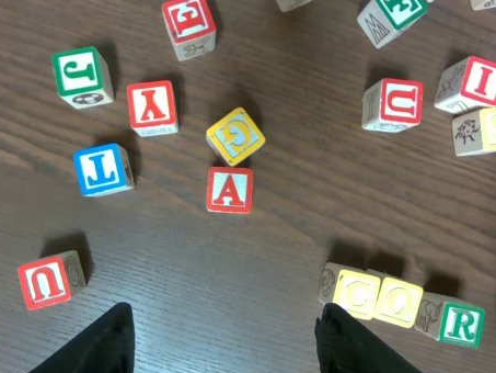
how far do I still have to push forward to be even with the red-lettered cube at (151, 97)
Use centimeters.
17 cm
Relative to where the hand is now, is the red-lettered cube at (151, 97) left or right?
Left
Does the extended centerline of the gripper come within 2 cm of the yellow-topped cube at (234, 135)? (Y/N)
Y
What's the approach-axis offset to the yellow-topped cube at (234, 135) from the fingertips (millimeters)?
164 mm
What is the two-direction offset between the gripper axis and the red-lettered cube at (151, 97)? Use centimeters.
Left 5 cm, up 3 cm
